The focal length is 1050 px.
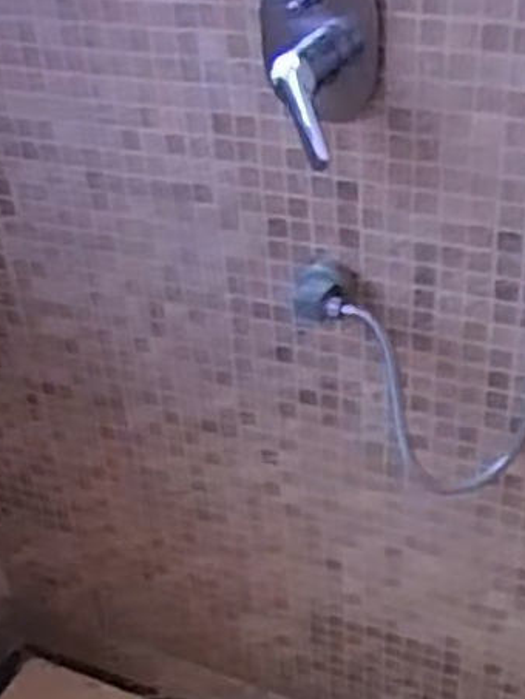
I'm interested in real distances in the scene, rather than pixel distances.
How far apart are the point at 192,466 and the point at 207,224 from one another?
368mm

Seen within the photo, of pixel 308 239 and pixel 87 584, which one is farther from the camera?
pixel 87 584

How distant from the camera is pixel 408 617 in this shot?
4.535ft

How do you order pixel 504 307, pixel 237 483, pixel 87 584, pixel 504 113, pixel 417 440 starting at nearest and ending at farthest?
pixel 504 113
pixel 504 307
pixel 417 440
pixel 237 483
pixel 87 584

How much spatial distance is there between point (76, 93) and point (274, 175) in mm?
224

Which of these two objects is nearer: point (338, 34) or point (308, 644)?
point (338, 34)

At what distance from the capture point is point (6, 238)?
1248 mm

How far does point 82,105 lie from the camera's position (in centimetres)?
111.0

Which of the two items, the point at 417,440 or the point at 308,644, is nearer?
the point at 417,440

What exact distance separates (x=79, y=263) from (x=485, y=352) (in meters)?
0.482

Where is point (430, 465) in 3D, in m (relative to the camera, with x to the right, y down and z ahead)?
(0.195, 0.135, 1.219)

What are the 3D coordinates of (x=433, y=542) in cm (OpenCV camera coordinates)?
(20.9, 23.8, 128.3)

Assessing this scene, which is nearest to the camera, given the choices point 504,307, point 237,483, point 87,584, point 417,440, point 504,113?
point 504,113

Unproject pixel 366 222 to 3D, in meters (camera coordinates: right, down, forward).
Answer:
(0.107, -0.129, 1.083)

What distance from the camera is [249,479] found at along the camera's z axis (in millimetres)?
1352

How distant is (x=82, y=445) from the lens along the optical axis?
141.7 centimetres

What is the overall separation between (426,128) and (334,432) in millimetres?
404

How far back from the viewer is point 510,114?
967 millimetres

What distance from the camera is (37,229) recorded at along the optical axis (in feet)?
4.028

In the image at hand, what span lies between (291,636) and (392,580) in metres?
0.223

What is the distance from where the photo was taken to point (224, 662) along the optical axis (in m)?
1.581

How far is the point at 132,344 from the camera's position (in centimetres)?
129.2

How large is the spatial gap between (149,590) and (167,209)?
2.166ft
